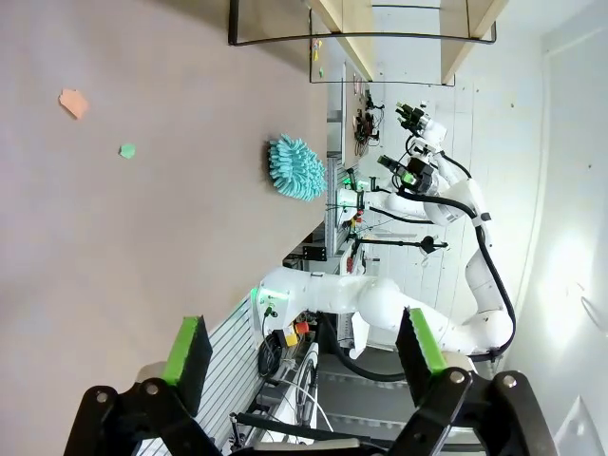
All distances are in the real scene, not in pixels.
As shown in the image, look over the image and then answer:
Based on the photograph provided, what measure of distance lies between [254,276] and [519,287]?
372.3 centimetres

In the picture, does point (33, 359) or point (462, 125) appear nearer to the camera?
point (33, 359)

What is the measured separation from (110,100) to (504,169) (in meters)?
3.62

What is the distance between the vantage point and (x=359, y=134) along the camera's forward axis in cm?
231.8

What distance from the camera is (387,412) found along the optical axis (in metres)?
2.86

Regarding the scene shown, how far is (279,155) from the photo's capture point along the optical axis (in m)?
0.59

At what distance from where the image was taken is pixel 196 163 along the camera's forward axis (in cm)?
40.4

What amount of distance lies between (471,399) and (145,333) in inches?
13.16

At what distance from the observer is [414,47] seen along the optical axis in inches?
117.05

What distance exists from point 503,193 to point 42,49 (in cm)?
372.3

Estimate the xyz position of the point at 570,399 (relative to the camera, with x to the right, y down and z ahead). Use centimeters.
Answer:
(237.7, 148.5, 214.7)

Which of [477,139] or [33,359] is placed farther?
[477,139]

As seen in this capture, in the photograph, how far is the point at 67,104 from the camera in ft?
0.70

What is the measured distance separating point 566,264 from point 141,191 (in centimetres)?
345.7

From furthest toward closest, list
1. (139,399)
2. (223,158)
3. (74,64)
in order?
(223,158) > (74,64) > (139,399)

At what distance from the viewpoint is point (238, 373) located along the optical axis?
2.852ft

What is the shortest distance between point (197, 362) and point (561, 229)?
3.56 metres

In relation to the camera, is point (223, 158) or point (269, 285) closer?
point (223, 158)

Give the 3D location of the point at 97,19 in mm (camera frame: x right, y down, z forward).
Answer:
(-178, -184, 218)

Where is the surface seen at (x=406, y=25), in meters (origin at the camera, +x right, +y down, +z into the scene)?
(1.015, -2.061, 2.895)

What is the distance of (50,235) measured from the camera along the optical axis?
0.22 meters

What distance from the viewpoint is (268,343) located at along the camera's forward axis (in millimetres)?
1040

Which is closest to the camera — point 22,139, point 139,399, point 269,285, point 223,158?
point 139,399
